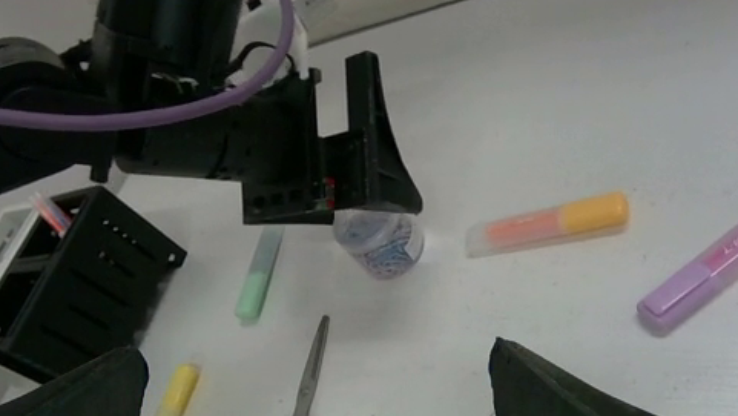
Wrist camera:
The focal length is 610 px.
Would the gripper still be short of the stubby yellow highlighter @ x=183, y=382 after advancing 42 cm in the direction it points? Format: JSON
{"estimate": false}
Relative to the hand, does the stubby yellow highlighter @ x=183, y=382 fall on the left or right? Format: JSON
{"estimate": "left"}
